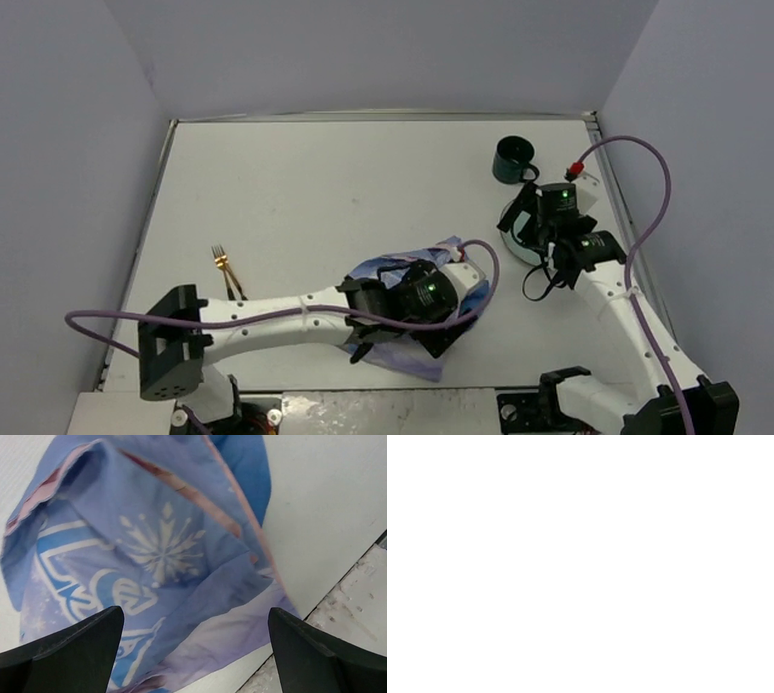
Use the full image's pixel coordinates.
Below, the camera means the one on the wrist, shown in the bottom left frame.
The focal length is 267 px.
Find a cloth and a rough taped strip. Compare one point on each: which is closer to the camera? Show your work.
Cloth: pixel (148, 551), depth ≈ 19.3 cm
Rough taped strip: pixel (327, 608), depth ≈ 27.5 cm
Compare the depths: 19.3 < 27.5
Answer: cloth
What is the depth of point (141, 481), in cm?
16.6
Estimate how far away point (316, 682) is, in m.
0.087
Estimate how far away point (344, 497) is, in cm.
26.1
